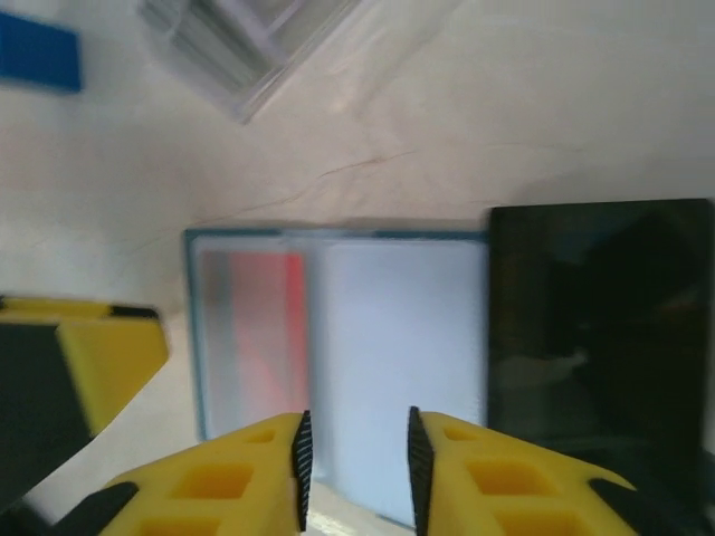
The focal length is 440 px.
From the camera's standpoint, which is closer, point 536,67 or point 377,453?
point 536,67

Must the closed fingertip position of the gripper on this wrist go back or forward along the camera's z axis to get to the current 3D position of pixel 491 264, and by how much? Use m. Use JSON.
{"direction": "forward", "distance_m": 0.026}

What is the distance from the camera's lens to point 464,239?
13.3 cm

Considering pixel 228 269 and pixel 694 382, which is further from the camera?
pixel 228 269

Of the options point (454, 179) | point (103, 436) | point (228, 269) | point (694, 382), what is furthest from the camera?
point (103, 436)

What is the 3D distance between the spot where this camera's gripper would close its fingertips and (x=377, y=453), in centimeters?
7.5

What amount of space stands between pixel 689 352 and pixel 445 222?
2.73 inches

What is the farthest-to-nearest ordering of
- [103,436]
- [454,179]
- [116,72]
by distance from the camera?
[103,436] → [116,72] → [454,179]

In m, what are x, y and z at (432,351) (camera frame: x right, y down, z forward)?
(0.026, 0.026, 0.142)

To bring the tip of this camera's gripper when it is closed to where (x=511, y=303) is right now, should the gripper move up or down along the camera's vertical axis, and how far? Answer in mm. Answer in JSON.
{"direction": "up", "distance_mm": 26}

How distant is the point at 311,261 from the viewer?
0.169m

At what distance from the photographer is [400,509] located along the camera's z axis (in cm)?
15.8

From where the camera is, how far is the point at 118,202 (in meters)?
0.240

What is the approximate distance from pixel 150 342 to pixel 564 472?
137mm

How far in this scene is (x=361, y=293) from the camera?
0.512 feet

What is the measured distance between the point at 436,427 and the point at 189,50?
5.03 inches

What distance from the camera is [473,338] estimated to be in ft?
0.443

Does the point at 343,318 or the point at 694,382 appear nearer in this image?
the point at 694,382

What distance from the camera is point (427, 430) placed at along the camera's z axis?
7.8 centimetres

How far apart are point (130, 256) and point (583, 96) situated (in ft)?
0.741

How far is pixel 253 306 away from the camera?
0.624 ft

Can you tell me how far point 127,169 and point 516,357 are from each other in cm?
21.3

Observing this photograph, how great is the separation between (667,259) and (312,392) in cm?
12.7

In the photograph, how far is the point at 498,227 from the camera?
0.116m

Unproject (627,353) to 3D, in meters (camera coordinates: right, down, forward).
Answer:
(0.066, 0.020, 0.105)

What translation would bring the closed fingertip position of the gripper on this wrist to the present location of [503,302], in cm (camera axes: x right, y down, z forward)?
(3.9, -2.6, 2.5)

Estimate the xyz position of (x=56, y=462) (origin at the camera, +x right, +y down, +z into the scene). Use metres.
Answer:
(-0.086, 0.056, 0.127)
